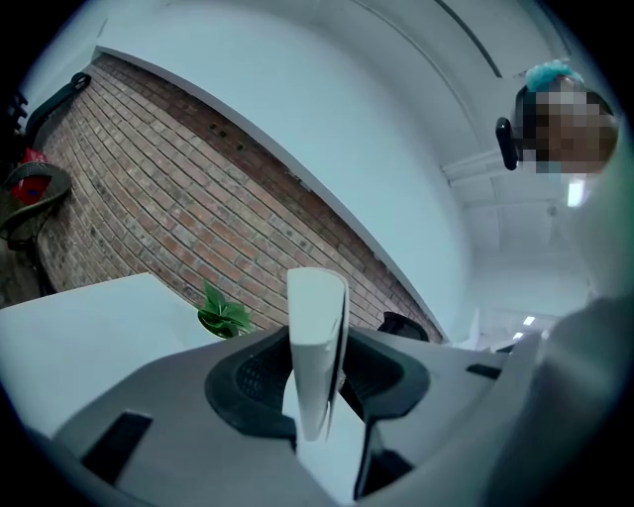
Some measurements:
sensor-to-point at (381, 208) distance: 78.6 cm.
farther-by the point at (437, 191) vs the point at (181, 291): 65.4 cm.
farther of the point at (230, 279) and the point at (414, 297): The point at (414, 297).
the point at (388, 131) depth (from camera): 84.6 cm.
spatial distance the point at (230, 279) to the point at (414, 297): 129.8 cm.
